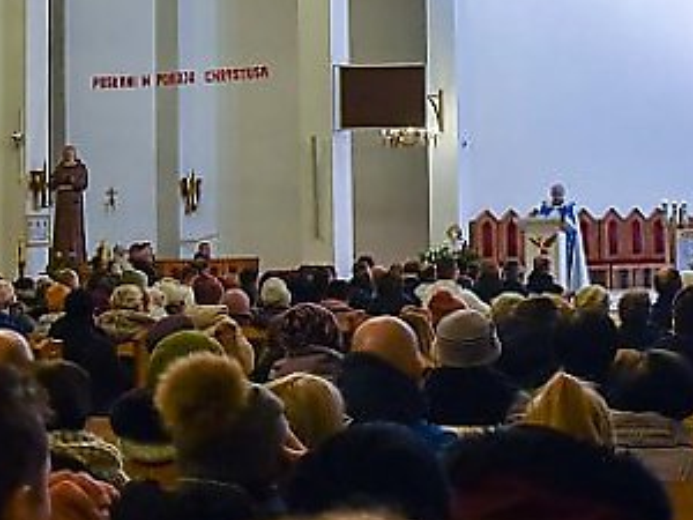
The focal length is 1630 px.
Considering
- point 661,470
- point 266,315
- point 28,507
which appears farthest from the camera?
point 266,315

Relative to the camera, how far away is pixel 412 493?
262 centimetres

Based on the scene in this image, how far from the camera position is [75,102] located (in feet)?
56.6

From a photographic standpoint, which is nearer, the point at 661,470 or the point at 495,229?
the point at 661,470

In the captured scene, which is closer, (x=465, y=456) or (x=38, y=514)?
(x=38, y=514)

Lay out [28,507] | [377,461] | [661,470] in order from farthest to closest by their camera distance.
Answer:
[661,470], [377,461], [28,507]

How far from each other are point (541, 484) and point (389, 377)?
1339 millimetres

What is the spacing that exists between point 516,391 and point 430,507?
2061mm

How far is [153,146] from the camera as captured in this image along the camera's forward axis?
17.3m

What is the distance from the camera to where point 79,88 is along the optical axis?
17237 mm

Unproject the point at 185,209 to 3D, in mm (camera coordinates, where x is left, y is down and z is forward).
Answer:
(1663, -537, 17333)

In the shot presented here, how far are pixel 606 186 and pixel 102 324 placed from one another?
1124 cm

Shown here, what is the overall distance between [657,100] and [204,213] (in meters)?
5.03

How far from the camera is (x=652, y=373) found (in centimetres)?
444

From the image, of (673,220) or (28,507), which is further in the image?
(673,220)

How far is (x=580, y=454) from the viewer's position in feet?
9.35

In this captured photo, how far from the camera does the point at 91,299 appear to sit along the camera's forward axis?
21.6ft

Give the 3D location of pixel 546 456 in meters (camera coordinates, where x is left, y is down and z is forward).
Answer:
(-0.35, 0.34, 2.84)

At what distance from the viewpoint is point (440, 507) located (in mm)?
2660

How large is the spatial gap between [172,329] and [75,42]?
37.9 feet

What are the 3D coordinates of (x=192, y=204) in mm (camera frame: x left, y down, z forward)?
(1594, -586, 17354)

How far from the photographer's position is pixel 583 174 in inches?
700

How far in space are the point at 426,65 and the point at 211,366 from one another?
13.1 metres
